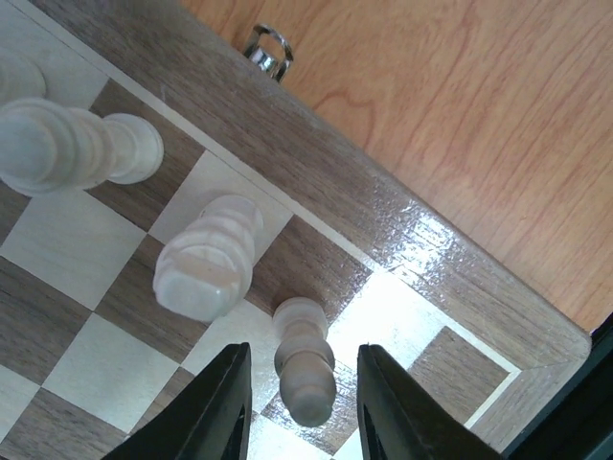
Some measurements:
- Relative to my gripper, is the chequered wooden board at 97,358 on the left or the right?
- Left.
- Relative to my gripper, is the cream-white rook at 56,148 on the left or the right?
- Left.
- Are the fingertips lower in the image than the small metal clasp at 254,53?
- Yes.
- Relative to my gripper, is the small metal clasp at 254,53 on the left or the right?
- Left.
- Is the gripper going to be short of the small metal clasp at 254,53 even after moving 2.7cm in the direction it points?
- Yes.
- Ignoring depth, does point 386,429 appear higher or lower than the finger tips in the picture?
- Lower.
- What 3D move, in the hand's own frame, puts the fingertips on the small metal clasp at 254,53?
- 1.5cm left, 7.3cm up, 4.9cm forward.
